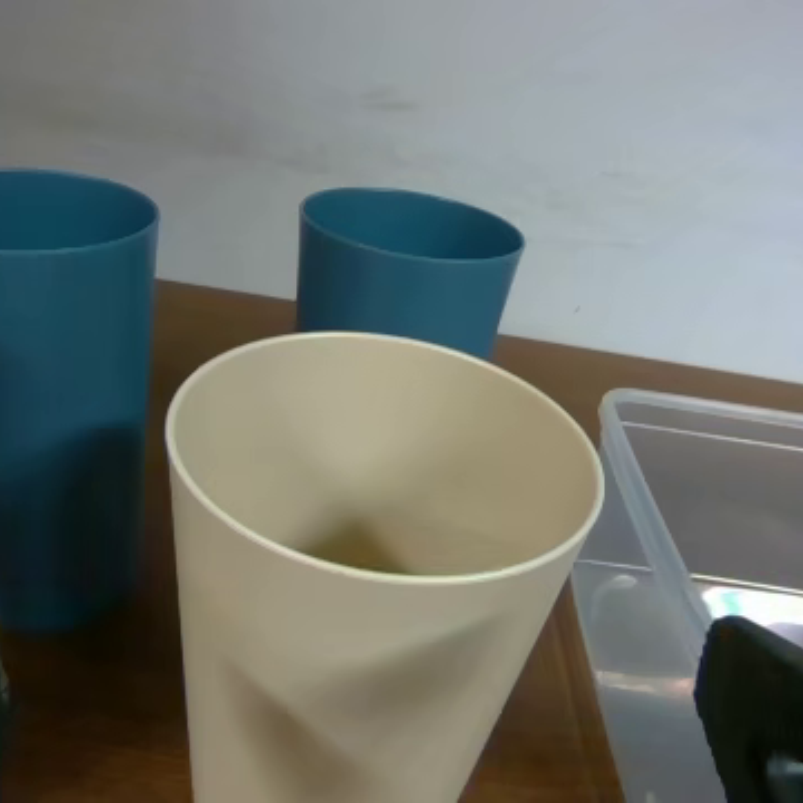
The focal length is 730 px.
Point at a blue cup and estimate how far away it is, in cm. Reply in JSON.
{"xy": [59, 465], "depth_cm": 25.2}
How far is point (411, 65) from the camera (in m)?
0.53
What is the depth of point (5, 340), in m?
0.22
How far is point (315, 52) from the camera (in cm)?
53.1
